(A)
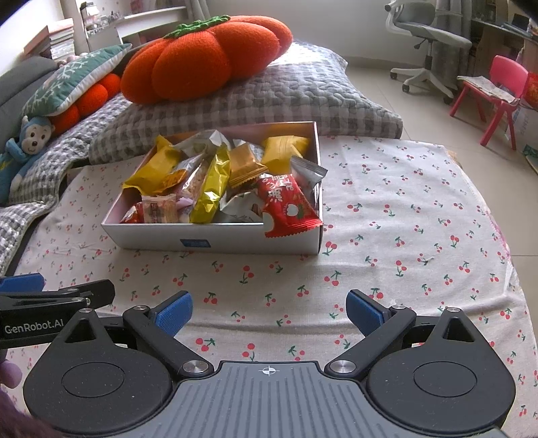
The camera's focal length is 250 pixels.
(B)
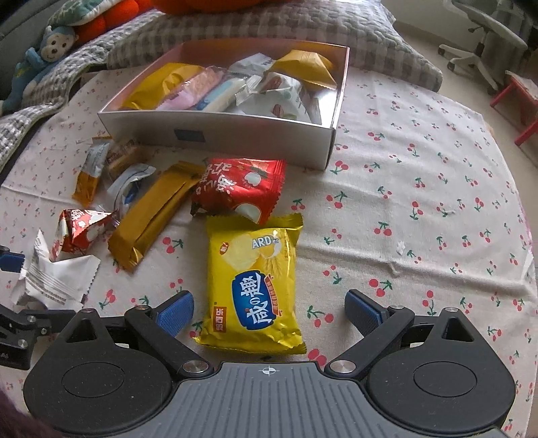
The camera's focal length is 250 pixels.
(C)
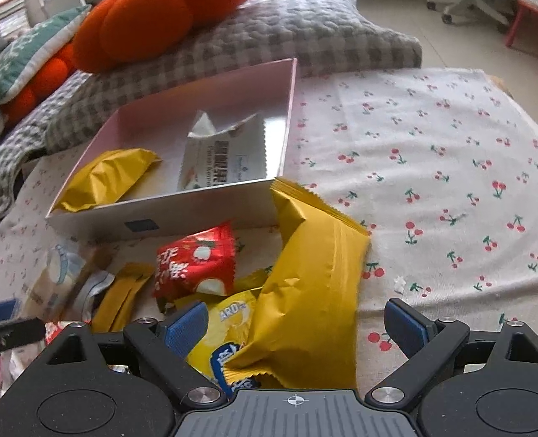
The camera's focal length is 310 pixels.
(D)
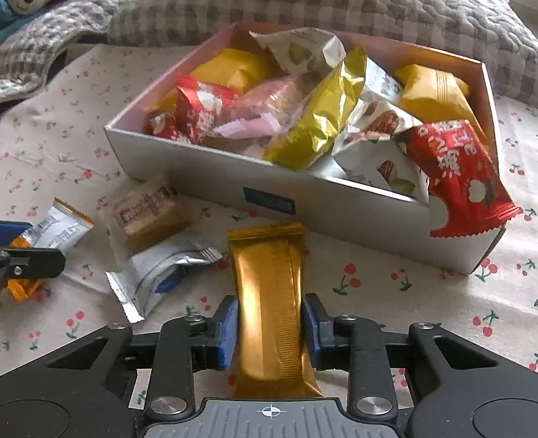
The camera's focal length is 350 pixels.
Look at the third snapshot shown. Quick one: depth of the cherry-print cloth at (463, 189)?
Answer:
Depth: 0.204 m.
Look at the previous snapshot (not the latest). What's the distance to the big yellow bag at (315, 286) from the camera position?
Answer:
About 0.138 m.
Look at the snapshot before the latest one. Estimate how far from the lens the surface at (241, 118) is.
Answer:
About 0.336 m.
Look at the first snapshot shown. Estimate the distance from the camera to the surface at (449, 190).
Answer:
About 0.282 m.
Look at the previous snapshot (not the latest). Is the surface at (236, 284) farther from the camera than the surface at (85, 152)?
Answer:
Nope.
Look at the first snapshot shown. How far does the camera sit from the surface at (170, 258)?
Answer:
Roughly 0.265 m.
